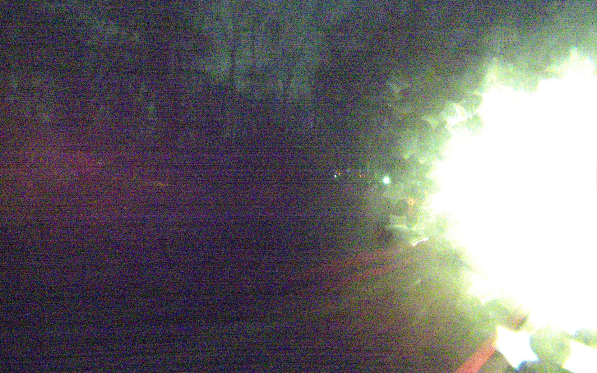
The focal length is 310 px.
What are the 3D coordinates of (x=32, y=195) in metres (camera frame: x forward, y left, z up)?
(3.14, 2.66, -0.12)

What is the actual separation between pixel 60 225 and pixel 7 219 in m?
0.48

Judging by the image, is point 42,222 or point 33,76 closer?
point 42,222

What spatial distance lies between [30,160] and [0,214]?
852 millimetres

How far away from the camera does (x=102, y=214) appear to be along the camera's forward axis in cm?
393

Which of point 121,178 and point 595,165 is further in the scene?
point 595,165

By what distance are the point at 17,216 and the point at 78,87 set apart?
2.08 meters

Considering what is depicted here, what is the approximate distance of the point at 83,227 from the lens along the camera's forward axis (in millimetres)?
3536

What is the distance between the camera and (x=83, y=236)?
356 centimetres

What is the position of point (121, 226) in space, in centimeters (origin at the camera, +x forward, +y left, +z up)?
(393, 221, -53)

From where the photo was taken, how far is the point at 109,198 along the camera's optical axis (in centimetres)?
401

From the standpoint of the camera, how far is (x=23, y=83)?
4.48m

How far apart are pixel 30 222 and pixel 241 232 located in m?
5.68

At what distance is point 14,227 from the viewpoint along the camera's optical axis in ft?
10.2

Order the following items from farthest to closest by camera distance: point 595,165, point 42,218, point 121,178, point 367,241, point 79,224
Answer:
point 595,165 > point 367,241 > point 121,178 > point 79,224 > point 42,218

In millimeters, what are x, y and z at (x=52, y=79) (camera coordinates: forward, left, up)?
(4186, 3284, 1350)

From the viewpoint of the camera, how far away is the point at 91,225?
12.3 ft

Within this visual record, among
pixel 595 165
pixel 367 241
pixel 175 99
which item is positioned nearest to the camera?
pixel 175 99

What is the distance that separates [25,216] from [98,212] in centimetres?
90

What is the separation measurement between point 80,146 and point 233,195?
312 cm

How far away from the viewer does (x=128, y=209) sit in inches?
154

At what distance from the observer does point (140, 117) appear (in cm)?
483

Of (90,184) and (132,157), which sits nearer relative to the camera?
(90,184)
